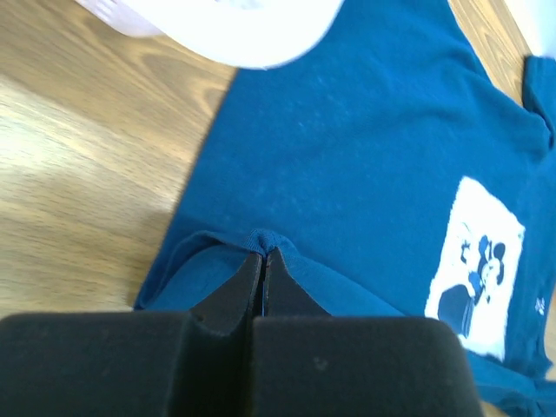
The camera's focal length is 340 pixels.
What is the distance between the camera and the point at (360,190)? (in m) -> roughly 0.264 meters
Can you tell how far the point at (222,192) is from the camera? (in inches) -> roughly 7.8 inches
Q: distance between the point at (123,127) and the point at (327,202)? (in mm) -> roughly 139 millimeters
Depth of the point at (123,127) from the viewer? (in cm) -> roughly 16.8 centimeters
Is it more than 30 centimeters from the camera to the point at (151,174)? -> no
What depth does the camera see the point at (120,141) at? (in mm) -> roughly 167 millimeters
